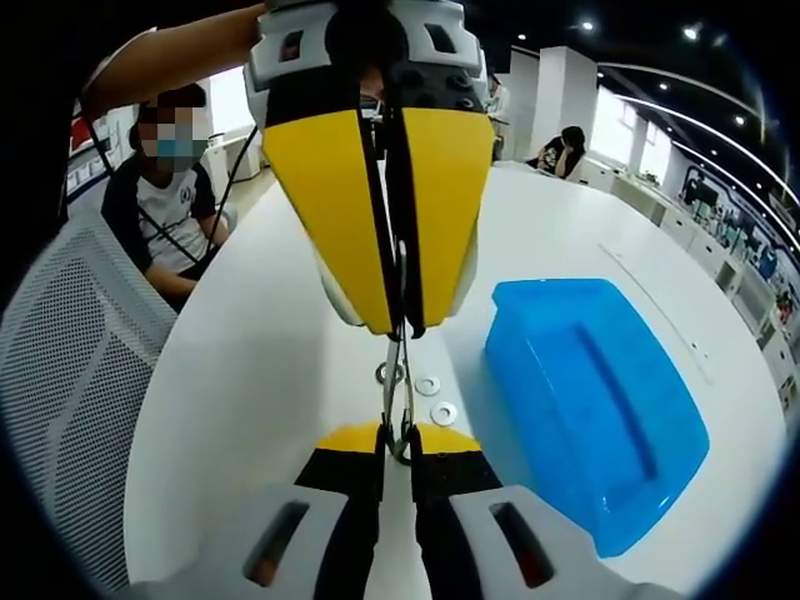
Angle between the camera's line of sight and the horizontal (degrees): 42
